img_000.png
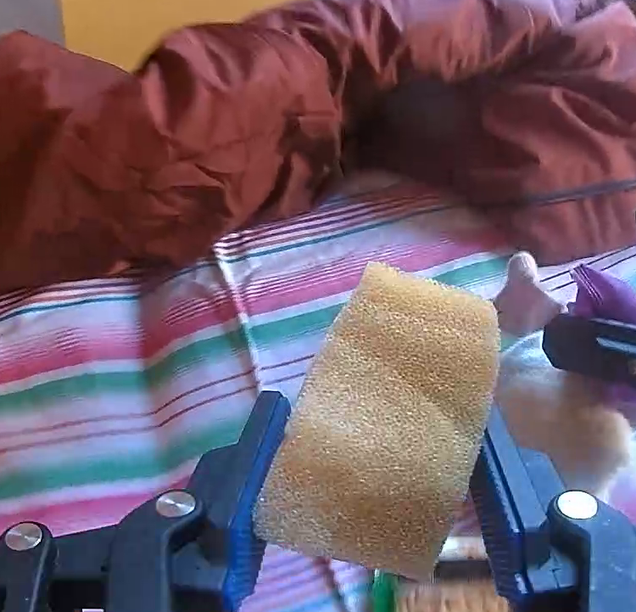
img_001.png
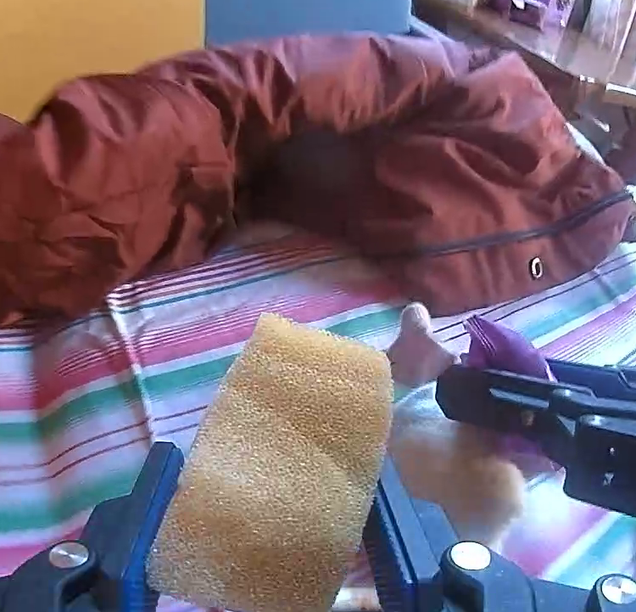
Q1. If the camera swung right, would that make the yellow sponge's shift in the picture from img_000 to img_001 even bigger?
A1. yes

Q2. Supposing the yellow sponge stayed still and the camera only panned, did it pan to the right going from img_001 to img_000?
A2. no

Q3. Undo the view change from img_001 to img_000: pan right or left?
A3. right

